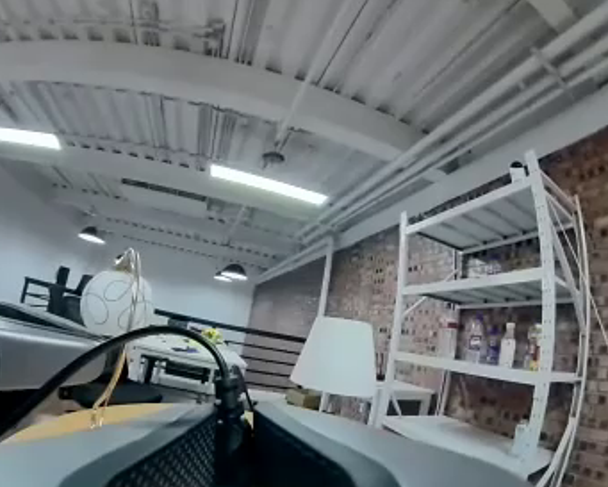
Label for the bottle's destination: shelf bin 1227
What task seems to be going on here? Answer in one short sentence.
No clear task is under way; the camera is just looking up across the room.
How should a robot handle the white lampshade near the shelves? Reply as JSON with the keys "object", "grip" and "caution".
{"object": "white lampshade", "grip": "gentle, and preferably by the lamp's stand or base rather than the shade", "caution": "avoid squeezing or denting the shade, and check for a power cord before moving it"}
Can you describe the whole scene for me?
This is an indoor space seen from a low, tilted angle, with a white corrugated ceiling, exposed pipes and bright strip lights. A white metal shelving unit holding a few bottles stands against a brick-patterned wall on the right, with a white lampshade beside it. Black railings, a white table and a round white lamp-like object appear further left, and dark equipment with a black cable fills the foreground.
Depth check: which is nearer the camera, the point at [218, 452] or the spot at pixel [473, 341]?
the point at [218, 452]
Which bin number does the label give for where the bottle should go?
Shelf bin 1227
